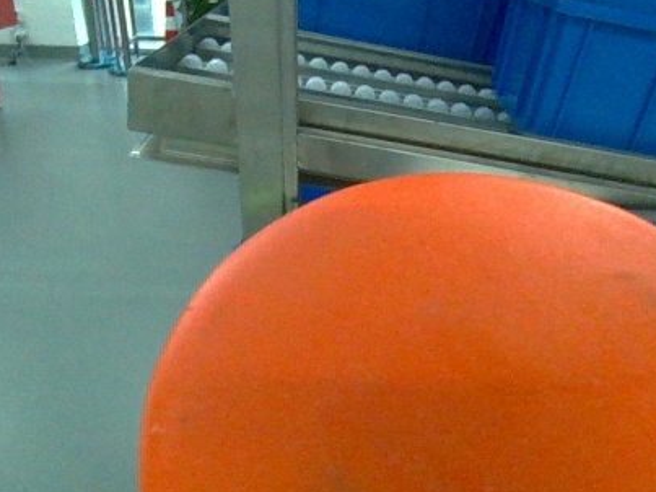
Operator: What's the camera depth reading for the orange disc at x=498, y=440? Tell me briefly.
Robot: The distance between the lens and the orange disc at x=498, y=440 is 6.3 cm.
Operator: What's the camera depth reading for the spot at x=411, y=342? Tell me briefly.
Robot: The distance between the lens and the spot at x=411, y=342 is 6.9 cm.
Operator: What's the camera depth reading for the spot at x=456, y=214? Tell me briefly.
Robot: The distance between the lens and the spot at x=456, y=214 is 8.0 cm.
